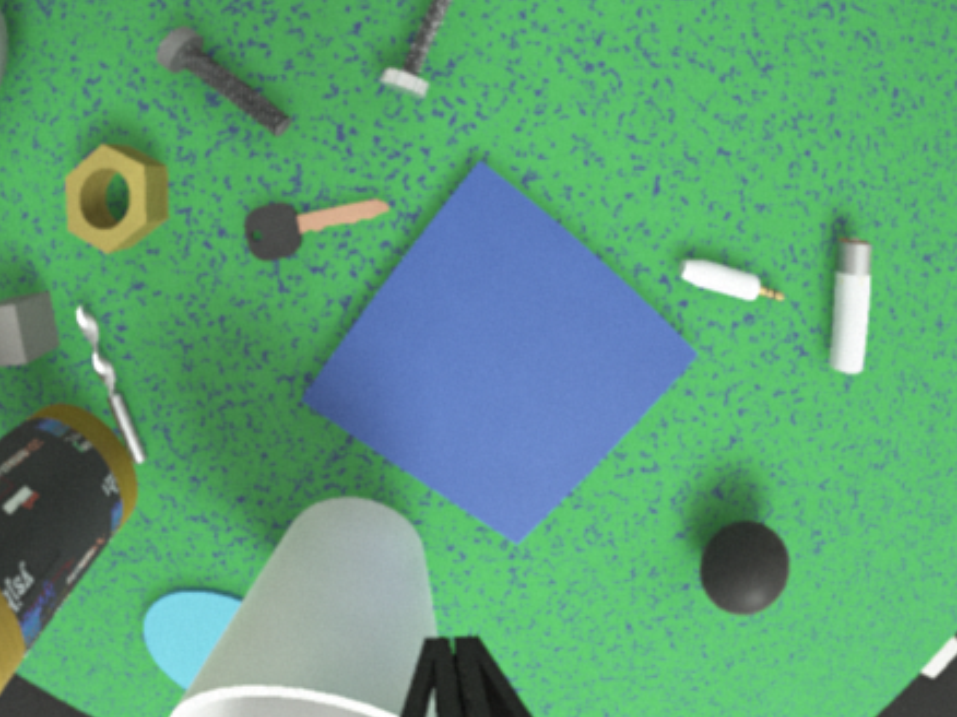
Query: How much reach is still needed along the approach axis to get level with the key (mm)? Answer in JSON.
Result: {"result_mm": 91}
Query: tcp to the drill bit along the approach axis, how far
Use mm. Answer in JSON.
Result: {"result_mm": 103}
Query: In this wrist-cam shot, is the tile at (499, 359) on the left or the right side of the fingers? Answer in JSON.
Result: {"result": "right"}
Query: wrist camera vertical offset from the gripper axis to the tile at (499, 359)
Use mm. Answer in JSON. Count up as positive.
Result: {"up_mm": 45}
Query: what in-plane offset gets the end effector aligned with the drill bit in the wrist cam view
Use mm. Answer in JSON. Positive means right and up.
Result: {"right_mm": -120, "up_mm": 39}
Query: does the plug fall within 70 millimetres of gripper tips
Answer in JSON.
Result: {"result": false}
